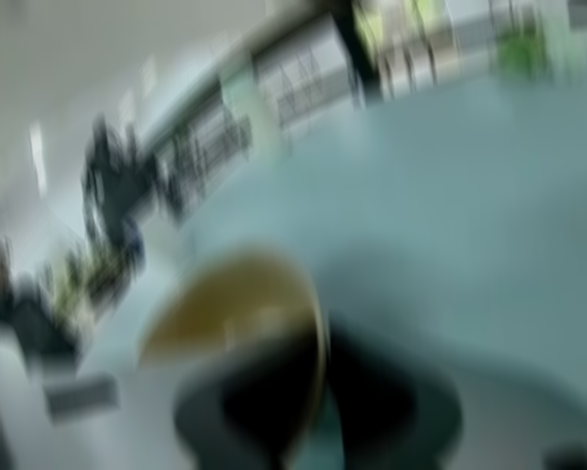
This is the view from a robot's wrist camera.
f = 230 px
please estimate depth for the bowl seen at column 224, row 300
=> 15.1cm.
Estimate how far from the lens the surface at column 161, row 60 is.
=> 288.3cm.
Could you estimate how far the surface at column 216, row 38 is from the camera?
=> 354.3cm.
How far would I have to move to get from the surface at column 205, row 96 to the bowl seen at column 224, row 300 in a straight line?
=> 85.5cm.
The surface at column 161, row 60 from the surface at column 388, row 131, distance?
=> 434.6cm.
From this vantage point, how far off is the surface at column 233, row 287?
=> 14.8cm.
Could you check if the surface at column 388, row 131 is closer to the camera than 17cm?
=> No.
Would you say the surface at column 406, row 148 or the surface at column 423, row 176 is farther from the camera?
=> The surface at column 406, row 148.
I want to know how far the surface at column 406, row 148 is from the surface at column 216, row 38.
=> 525.3cm.
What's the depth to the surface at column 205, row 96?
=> 74.5cm.
